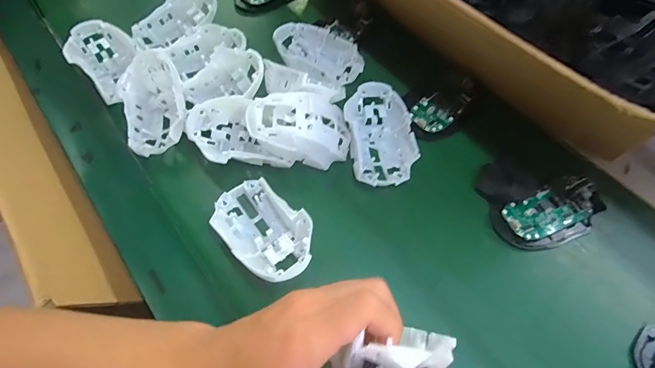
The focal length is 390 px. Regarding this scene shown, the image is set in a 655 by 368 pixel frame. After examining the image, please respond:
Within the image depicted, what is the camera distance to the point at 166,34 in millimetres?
508

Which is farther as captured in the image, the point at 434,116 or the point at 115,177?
the point at 434,116

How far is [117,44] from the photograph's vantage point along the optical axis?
477 mm

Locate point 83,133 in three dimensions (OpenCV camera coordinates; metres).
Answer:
(-0.266, -0.055, 0.423)

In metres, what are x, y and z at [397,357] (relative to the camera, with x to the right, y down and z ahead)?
(0.035, 0.088, 0.196)

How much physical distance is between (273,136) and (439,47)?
0.235 meters

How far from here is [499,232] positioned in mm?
385

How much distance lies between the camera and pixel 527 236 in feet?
1.223

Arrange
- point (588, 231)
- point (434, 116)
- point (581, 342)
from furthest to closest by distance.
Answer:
point (434, 116)
point (588, 231)
point (581, 342)

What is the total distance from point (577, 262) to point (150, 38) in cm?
54.7

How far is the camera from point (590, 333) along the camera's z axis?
0.340 m

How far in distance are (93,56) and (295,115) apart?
11.01 inches

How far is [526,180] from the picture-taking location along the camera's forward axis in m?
0.398

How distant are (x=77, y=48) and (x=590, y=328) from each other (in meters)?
0.609

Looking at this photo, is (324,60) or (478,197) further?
(324,60)

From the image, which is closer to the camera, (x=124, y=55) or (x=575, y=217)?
(x=575, y=217)

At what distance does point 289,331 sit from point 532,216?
0.289 m

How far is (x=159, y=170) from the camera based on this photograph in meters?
0.407

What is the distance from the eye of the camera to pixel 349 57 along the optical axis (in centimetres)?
46.7

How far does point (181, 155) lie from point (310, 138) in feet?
0.515

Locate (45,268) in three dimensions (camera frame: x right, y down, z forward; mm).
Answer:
(-248, 74, 341)

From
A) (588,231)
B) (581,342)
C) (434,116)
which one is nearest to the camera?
(581,342)

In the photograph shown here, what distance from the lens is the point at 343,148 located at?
41.1 centimetres
